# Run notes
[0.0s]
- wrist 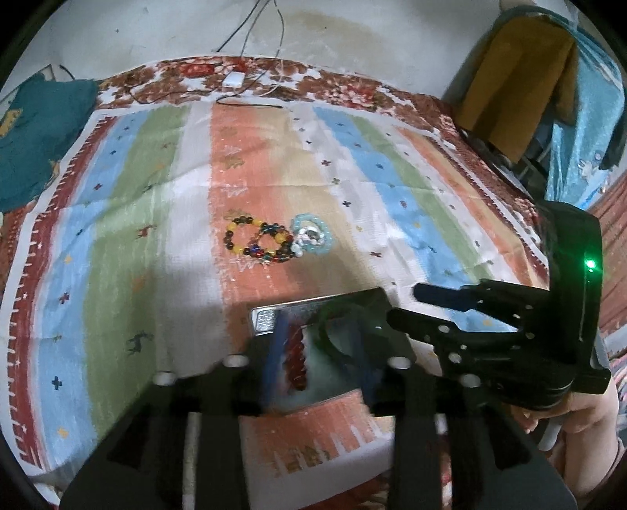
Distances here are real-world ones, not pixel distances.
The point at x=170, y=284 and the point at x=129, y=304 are 0.059 m apart.
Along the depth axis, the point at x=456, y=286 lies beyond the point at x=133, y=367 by 0.198 m.
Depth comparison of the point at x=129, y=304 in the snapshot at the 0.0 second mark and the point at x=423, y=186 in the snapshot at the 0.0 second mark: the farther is the point at x=423, y=186 in the snapshot at the 0.0 second mark.
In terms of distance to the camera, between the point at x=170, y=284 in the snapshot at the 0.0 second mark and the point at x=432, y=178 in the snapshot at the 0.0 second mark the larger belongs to the point at x=432, y=178 in the snapshot at the 0.0 second mark.
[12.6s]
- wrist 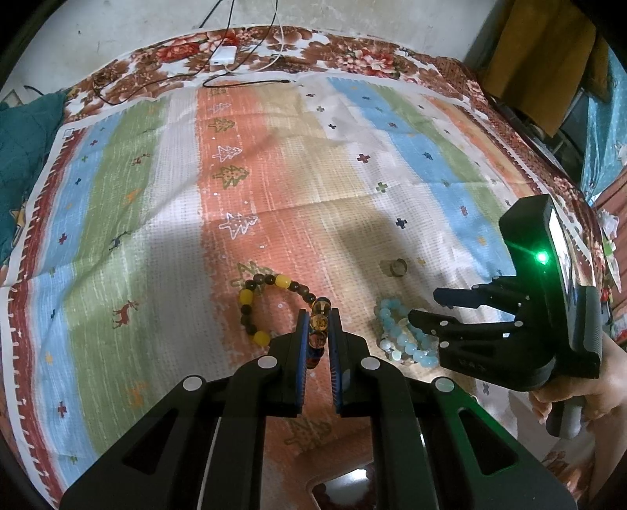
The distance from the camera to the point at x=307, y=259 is 0.241 m.
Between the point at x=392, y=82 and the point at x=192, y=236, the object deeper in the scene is the point at x=392, y=82.
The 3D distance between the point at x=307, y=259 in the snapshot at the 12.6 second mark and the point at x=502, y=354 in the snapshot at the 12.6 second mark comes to 0.191 m.
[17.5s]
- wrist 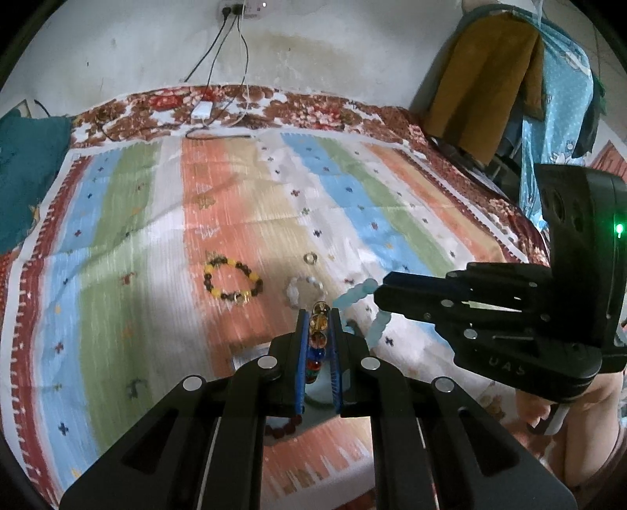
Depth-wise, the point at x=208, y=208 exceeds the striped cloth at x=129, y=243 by 0.105 m.
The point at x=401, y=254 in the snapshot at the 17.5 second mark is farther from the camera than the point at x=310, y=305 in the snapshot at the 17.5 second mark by 0.135 m.
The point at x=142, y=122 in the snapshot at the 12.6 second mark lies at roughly 0.306 m from the camera.
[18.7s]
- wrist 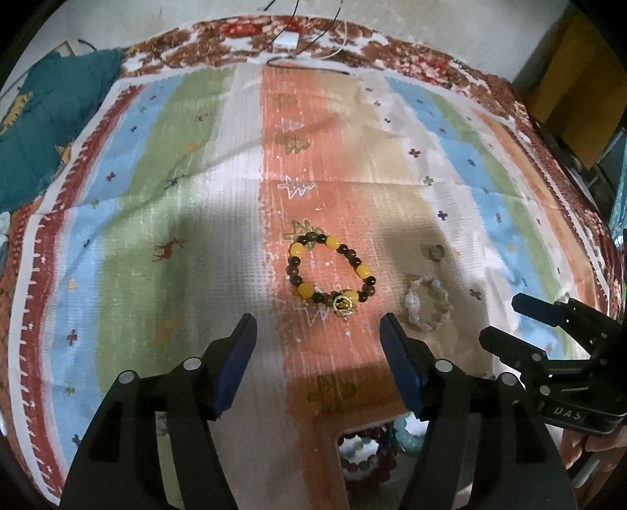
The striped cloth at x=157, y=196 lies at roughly 0.220 m from the camera.
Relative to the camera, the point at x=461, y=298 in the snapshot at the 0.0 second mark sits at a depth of 0.168 m.
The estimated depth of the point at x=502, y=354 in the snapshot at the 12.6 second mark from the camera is 0.103 m.
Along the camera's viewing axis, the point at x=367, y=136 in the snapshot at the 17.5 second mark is 0.922 m out.
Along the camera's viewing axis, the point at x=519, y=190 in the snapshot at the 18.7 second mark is 0.388 m out.
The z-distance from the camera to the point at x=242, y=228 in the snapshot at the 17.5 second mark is 0.393 m.
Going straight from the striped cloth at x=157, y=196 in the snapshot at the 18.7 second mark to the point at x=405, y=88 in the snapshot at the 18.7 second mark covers 0.598 m.
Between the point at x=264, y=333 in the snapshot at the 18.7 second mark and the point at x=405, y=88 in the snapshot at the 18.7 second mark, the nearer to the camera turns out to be the point at x=264, y=333 in the snapshot at the 18.7 second mark.
